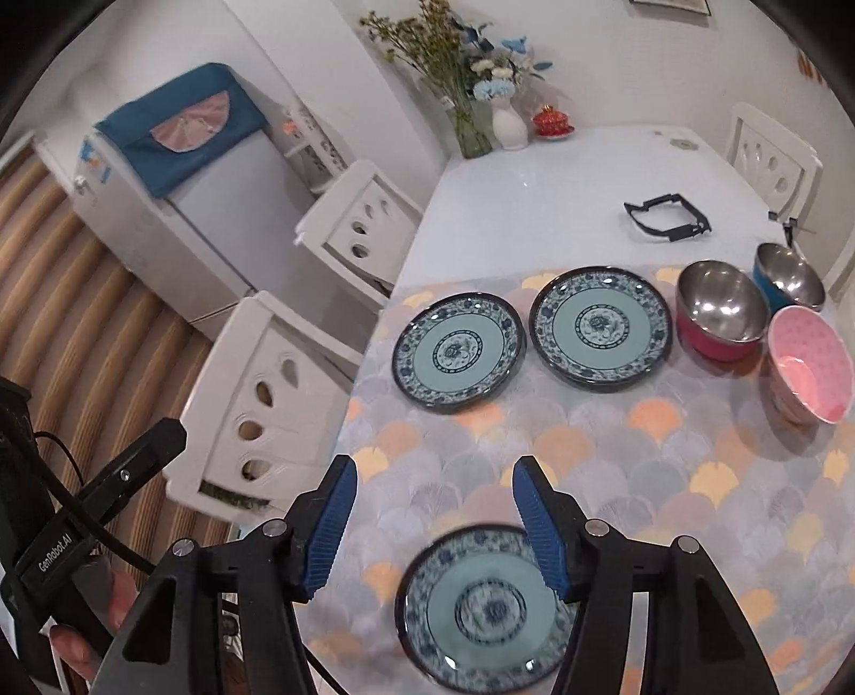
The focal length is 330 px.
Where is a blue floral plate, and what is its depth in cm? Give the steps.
Pixel: (461, 348)
Edges: (395, 380), (521, 322)
Span in the image = √((521 - 395)² + (380 - 322)²) = 139 px
Actual span ≈ 17.5 cm
Depth = focal length × actual span / span in the image = 330 × 17.5 / 139 = 41.5 cm
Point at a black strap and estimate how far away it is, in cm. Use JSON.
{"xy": [648, 203], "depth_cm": 41.8}
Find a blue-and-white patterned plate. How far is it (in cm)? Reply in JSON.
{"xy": [598, 324], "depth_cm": 35.2}
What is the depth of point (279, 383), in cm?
50.5
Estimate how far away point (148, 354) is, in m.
1.029
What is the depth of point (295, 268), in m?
1.041
